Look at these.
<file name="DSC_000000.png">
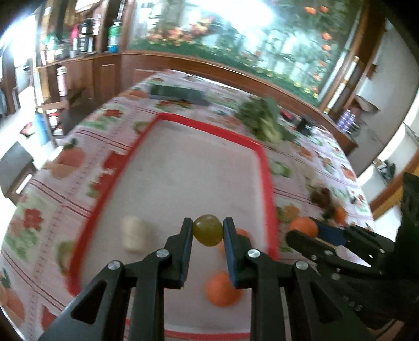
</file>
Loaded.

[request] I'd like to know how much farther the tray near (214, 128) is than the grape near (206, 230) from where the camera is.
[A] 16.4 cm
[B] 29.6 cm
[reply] A
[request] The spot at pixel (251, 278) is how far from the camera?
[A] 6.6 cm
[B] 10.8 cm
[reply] A
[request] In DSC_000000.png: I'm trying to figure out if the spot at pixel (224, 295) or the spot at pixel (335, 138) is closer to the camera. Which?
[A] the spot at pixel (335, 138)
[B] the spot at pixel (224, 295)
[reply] B
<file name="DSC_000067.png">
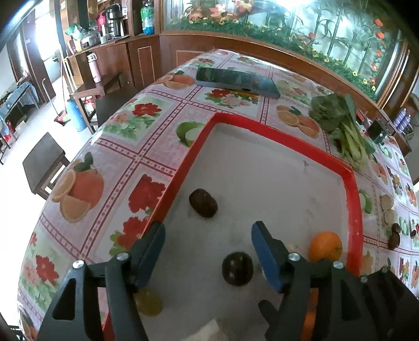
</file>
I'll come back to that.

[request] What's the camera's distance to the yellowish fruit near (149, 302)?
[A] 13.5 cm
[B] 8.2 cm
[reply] B
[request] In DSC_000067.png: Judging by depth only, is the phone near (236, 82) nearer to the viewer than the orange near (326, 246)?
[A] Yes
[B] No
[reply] B
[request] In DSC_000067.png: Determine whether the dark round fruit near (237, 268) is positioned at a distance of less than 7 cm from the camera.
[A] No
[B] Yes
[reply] A
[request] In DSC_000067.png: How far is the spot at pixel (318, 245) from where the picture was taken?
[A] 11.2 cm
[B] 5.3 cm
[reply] A
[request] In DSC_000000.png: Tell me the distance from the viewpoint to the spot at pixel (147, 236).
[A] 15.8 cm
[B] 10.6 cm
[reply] A
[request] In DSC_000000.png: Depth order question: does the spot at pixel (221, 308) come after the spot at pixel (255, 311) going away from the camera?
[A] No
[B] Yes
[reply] B
